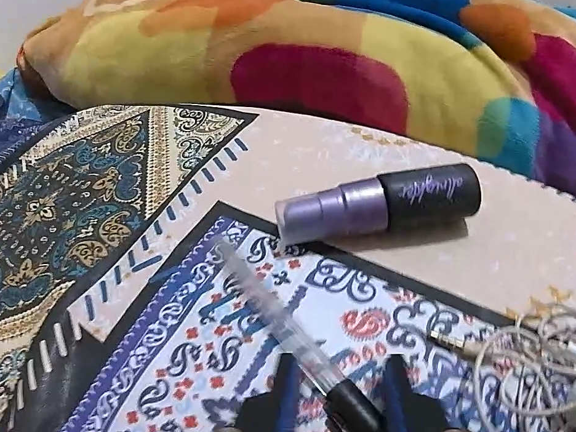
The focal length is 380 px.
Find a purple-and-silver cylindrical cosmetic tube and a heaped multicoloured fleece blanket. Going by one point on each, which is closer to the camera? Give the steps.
Purple-and-silver cylindrical cosmetic tube: at (429, 196), depth ~ 14.4 cm
Heaped multicoloured fleece blanket: at (450, 57), depth ~ 23.7 cm
Compare the depths: 14.4 < 23.7
Closer: purple-and-silver cylindrical cosmetic tube
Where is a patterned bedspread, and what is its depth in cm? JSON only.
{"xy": [46, 312], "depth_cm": 13.0}
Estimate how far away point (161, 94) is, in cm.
26.1
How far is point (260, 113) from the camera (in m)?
0.216
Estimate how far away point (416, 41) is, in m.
0.239
